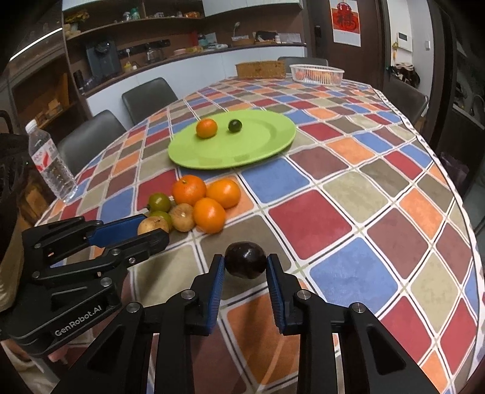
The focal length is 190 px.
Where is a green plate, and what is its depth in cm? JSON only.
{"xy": [266, 131], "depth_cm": 31.0}
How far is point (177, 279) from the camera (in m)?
0.155
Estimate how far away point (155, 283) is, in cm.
15.3
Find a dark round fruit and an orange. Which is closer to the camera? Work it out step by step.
Dark round fruit: at (245, 259), depth ~ 11.6 cm
Orange: at (209, 214), depth ~ 17.0 cm
Compare the depths: 11.6 < 17.0
Closer to the camera: dark round fruit
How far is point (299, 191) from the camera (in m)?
0.209
